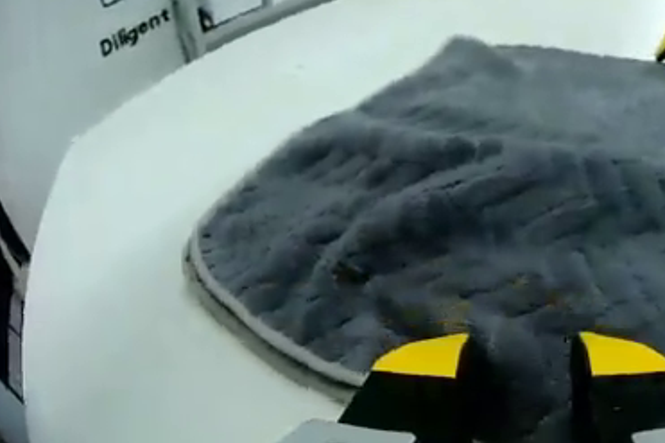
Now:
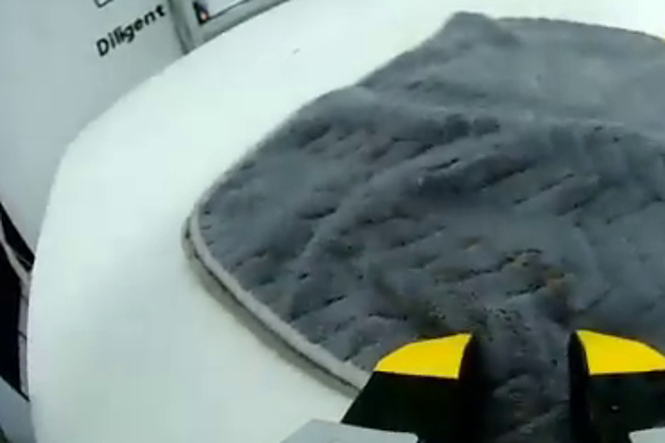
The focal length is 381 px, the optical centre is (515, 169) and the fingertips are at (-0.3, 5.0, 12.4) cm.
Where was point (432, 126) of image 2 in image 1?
[434, 148]
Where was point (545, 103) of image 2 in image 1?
[544, 129]
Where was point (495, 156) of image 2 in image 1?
[497, 177]
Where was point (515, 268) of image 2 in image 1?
[516, 288]
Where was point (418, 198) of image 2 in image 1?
[422, 219]
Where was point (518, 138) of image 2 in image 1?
[520, 160]
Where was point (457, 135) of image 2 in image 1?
[459, 159]
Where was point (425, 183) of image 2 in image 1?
[429, 203]
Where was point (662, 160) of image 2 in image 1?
[659, 185]
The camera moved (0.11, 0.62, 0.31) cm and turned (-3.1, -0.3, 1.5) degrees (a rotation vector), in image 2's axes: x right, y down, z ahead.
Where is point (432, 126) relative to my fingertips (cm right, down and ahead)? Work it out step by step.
Same point in image 1: (434, 148)
Lens distortion: small
With the camera's turn undone = (434, 148) rotated by (3.1, 0.3, -1.5) degrees = (435, 129)
Parallax in x = 435 - 432 = 3 px, too small to triangulate
Estimated depth ≈ 20.9 cm
Right of the camera = (x - centre x) · depth / focal length = (432 - 515) · 20.9 / 381 = -4.6 cm
Down from the camera = (y - centre y) · depth / focal length = (126 - 169) · 20.9 / 381 = -2.4 cm
From the fingertips = (right, down, depth) - fingertips = (-4.6, -2.4, 20.9) - (-0.3, 5.0, 12.4) = (-4.3, -7.4, 8.5) cm
Between the fingers? no
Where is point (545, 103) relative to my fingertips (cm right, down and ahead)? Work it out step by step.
Same point in image 1: (544, 129)
Lens distortion: small
With the camera's turn undone = (544, 129) rotated by (3.1, 0.3, -1.5) degrees = (545, 107)
Parallax in y = 107 - 103 = 4 px, too small to triangulate
Estimated depth ≈ 24.3 cm
Right of the camera = (x - centre x) · depth / focal length = (545 - 515) · 24.3 / 381 = 1.9 cm
Down from the camera = (y - centre y) · depth / focal length = (103 - 169) · 24.3 / 381 = -4.2 cm
From the fingertips = (right, down, depth) - fingertips = (1.9, -4.2, 24.3) - (-0.3, 5.0, 12.4) = (2.2, -9.2, 11.9) cm
Between the fingers? no
